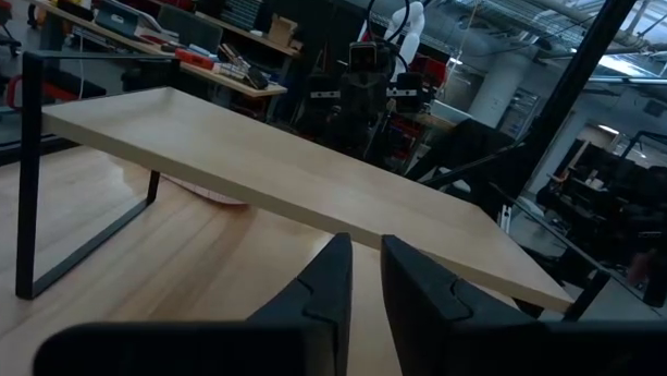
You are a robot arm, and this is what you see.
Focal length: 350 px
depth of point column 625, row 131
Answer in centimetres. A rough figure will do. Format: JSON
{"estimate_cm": 360}
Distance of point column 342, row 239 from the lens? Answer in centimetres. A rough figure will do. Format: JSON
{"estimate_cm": 10}
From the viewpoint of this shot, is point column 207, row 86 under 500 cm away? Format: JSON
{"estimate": true}
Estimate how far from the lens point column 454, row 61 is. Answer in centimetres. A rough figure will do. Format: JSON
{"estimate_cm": 366}
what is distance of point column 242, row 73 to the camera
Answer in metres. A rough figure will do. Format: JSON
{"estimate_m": 2.16}
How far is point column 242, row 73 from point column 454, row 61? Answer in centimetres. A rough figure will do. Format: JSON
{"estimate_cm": 244}
